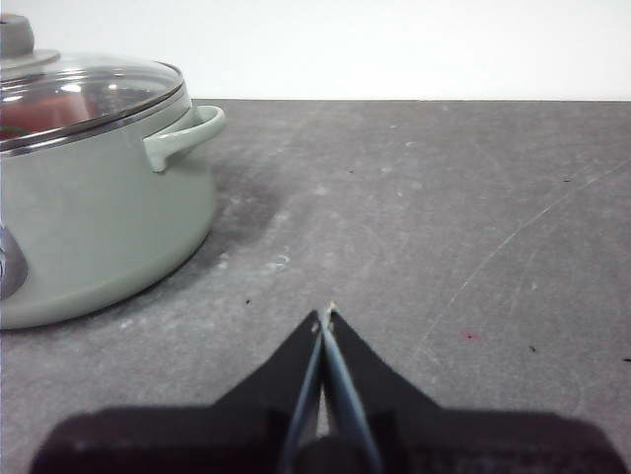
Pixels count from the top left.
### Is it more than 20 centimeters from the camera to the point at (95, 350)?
yep

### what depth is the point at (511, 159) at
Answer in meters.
That's 0.512 meters.

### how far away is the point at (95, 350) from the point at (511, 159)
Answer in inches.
Approximately 17.9 inches.

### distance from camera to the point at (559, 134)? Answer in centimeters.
Its depth is about 56.6 centimeters.

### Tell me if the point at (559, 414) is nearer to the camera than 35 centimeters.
yep

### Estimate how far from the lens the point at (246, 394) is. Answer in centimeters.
The point at (246, 394) sits about 8.3 centimeters away.

